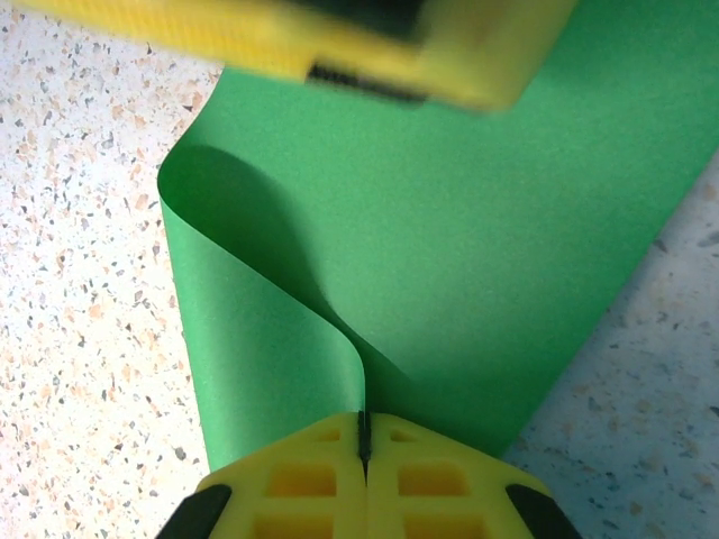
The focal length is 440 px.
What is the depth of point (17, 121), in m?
0.136
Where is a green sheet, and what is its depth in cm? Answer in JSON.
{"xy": [418, 263], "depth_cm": 8.9}
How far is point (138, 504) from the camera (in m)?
0.123
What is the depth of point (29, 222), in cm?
13.6
